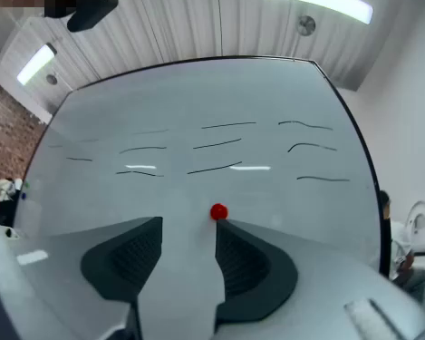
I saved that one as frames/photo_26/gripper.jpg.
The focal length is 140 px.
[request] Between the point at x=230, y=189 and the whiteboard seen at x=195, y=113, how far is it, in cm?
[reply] 20.2
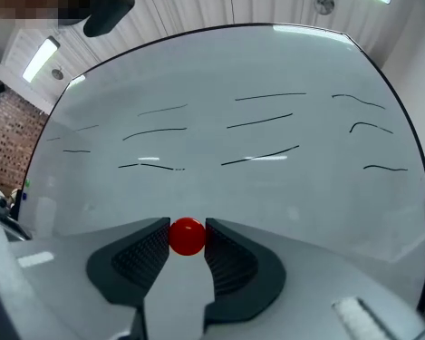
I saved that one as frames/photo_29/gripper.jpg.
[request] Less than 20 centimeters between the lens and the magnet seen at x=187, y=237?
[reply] Yes
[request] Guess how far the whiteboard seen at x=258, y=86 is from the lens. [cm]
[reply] 20.2
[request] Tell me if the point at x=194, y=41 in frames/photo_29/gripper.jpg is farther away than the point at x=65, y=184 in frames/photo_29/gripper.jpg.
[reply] Yes
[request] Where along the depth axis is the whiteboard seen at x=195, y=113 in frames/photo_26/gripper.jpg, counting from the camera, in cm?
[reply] 31.6
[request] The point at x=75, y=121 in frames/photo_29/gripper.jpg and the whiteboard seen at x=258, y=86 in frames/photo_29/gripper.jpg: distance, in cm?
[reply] 46.7
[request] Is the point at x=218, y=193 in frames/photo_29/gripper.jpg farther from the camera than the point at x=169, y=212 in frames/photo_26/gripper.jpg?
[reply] No
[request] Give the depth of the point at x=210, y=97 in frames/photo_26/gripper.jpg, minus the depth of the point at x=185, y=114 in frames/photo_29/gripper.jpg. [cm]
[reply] 13.1
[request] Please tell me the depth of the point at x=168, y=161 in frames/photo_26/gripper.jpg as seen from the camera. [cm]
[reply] 27.3
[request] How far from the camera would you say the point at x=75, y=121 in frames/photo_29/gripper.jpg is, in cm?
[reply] 25.4
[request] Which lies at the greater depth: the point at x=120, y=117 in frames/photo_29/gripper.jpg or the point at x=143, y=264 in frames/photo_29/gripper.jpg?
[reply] point at x=120, y=117 in frames/photo_29/gripper.jpg
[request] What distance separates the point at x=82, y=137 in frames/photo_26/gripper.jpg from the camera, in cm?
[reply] 30.6
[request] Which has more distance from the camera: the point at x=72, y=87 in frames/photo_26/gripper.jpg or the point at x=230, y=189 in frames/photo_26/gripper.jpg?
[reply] point at x=72, y=87 in frames/photo_26/gripper.jpg
